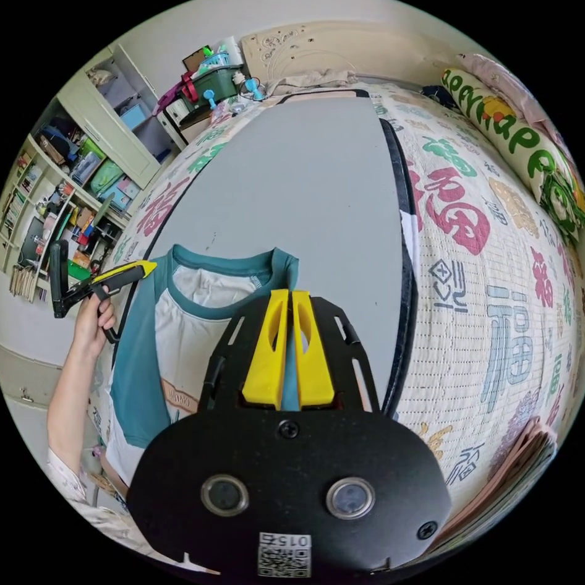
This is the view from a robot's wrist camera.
Say the depth of the point at (182, 247). Answer in a sentence. Answer: Along the camera's viewing axis, the point at (182, 247) is 34.0cm out.
Say the depth of the point at (441, 289). Answer in a sentence. Answer: Along the camera's viewing axis, the point at (441, 289) is 20.8cm out.
Say the depth of the point at (182, 260). Answer in a sentence. Answer: Along the camera's viewing axis, the point at (182, 260) is 33.2cm out.
Say the depth of the point at (221, 170). Answer in a sentence. Answer: Along the camera's viewing axis, the point at (221, 170) is 44.6cm out.
